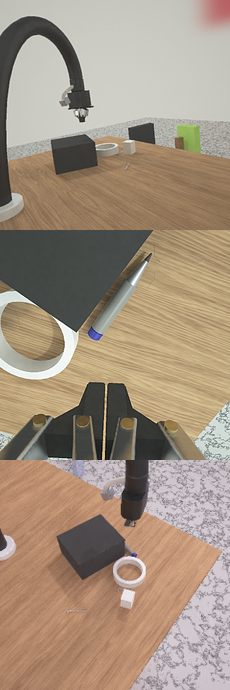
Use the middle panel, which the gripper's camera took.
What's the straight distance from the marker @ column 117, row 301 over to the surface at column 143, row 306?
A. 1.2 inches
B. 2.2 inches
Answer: A
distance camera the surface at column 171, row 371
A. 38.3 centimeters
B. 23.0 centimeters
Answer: B
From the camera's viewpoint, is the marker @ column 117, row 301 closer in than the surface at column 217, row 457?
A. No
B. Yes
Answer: B
